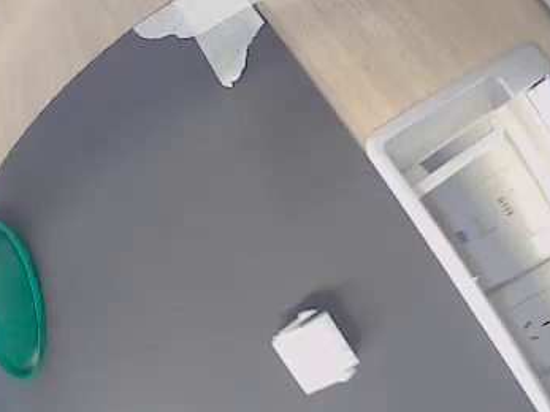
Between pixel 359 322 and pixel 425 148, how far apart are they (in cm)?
7.9

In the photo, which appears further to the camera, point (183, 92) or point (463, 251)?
point (463, 251)

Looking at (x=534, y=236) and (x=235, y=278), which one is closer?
(x=235, y=278)

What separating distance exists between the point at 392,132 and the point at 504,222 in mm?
143

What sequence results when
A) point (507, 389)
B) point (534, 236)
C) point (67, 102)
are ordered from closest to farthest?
point (507, 389) → point (67, 102) → point (534, 236)

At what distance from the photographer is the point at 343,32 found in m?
0.186

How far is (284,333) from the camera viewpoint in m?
0.161

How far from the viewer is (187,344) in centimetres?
17.2

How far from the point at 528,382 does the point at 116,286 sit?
0.623ft

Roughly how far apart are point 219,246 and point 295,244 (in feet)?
0.100

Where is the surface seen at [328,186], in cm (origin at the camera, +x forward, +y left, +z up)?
(17.7, -2.1, 0.8)

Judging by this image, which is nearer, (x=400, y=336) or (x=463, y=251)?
(x=400, y=336)

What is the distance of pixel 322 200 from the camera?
0.580ft

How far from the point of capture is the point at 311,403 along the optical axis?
0.167 m

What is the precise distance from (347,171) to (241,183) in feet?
0.139

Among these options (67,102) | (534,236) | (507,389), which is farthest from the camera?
(534,236)

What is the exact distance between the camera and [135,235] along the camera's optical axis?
177 millimetres

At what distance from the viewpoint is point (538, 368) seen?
27.8cm

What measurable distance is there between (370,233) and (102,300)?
0.399ft

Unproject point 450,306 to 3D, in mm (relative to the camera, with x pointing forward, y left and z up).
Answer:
(170, -70, -41)

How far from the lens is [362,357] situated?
16.9 centimetres

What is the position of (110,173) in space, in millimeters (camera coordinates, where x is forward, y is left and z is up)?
(181, 76, 15)

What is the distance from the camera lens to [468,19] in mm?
187
